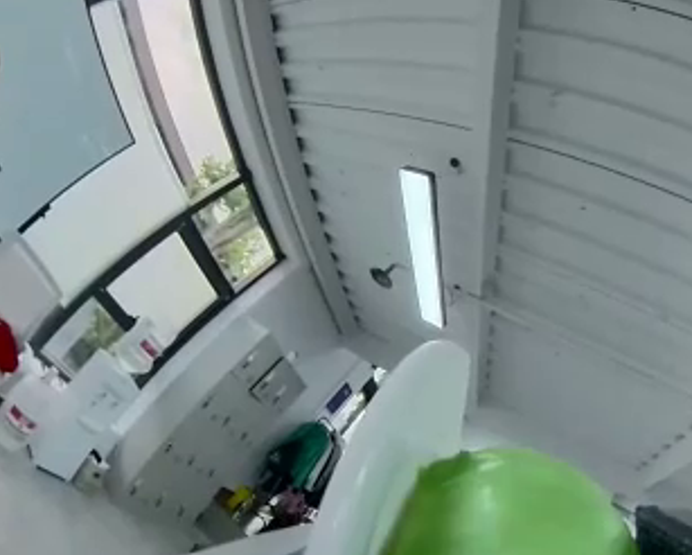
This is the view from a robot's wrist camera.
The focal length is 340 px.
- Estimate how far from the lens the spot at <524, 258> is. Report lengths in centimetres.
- 197 centimeters
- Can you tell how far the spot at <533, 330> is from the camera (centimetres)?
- 226 centimeters
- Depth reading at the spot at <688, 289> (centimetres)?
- 116 centimeters
